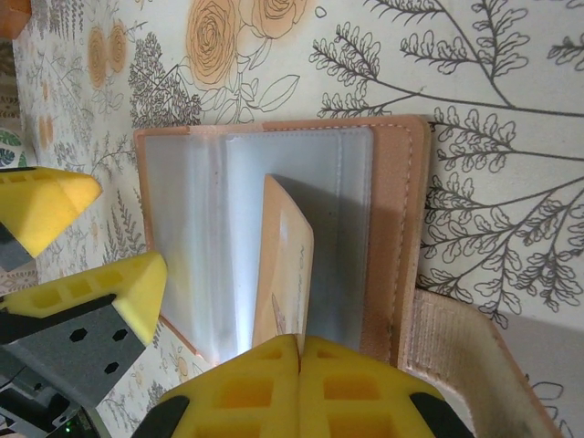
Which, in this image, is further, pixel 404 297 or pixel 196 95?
pixel 196 95

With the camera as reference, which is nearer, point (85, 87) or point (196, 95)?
point (196, 95)

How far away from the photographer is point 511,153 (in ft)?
0.231

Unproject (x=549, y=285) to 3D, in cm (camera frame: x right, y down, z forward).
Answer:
(4.9, 1.3, 6.8)

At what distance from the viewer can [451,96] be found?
0.078 m

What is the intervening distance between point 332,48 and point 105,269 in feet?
0.425

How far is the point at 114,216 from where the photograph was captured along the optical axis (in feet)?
0.818

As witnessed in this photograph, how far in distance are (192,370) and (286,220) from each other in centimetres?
12.6

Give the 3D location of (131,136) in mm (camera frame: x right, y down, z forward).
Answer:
(-97, -49, 210)

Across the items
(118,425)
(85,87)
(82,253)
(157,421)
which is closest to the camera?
(157,421)

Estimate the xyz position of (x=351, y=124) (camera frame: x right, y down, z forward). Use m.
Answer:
(0.015, -0.025, 0.095)

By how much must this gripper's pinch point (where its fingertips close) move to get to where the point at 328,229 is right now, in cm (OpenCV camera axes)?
(0.8, -3.3, 0.9)

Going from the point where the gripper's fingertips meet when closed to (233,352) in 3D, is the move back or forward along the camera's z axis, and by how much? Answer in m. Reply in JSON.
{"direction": "forward", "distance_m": 0.057}

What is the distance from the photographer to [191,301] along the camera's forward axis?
171 millimetres

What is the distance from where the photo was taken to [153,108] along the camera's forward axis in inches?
7.30

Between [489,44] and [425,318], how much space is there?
6.3 centimetres

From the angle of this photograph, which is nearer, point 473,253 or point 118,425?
point 473,253

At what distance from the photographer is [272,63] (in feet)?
0.385

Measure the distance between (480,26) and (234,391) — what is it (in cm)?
8.9

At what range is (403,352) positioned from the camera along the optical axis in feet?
0.302

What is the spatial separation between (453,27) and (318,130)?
41mm

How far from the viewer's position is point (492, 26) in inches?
2.78

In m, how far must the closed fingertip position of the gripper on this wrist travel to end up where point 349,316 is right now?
0.018

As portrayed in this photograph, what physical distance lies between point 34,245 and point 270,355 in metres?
0.219

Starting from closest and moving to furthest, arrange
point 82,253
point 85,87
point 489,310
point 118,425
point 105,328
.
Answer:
point 489,310 → point 105,328 → point 85,87 → point 118,425 → point 82,253

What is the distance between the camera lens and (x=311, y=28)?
104mm

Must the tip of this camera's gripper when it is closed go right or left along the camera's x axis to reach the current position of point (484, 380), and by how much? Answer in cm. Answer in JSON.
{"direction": "right", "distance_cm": 3.9}
